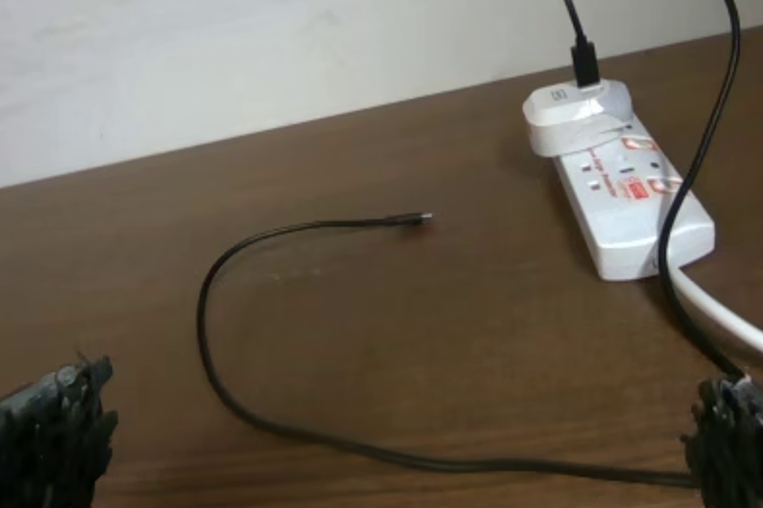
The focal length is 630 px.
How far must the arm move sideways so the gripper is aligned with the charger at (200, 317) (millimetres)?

left by 133

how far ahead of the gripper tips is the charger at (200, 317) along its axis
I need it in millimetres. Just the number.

253

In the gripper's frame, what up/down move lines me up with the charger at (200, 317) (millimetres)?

down by 180

